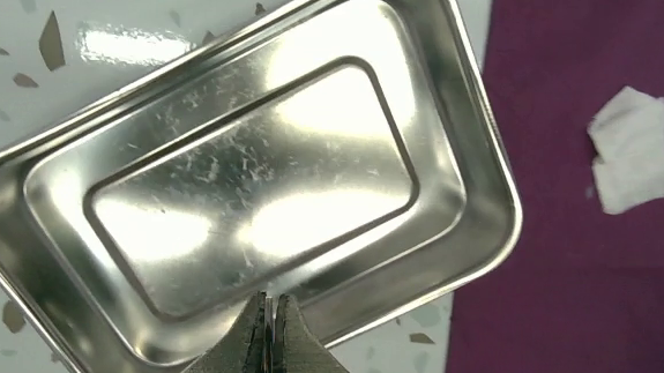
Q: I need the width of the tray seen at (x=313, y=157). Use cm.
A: 15.6 cm.
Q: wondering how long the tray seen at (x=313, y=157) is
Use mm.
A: 234 mm.
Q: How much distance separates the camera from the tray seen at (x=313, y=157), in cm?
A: 24.8 cm.
